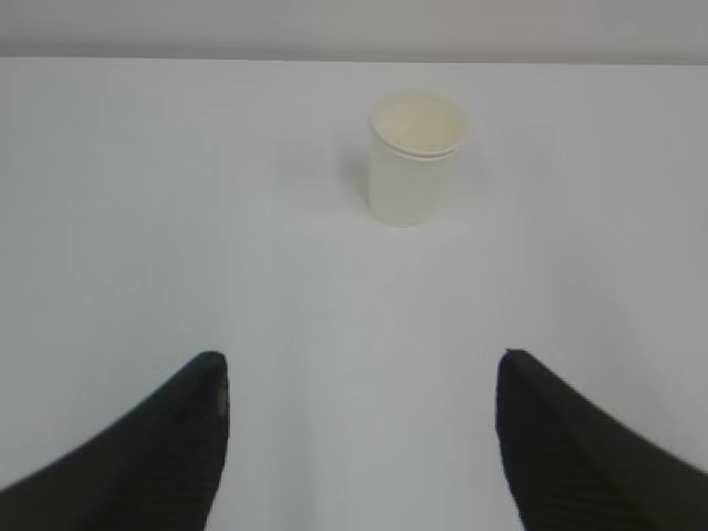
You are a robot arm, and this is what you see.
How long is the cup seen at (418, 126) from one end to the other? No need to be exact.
Around 4 in
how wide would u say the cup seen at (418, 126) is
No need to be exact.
Around 2 in
